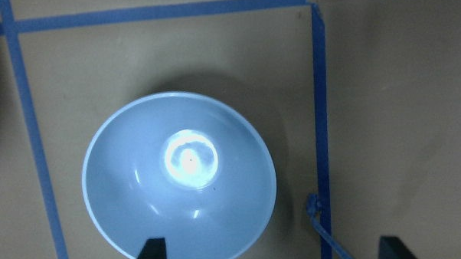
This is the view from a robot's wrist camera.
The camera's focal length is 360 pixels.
From the tips of the fingers, how far is it to the blue bowl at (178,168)?
(A) 271mm (B) 88mm (C) 476mm (D) 154mm
Answer:
D
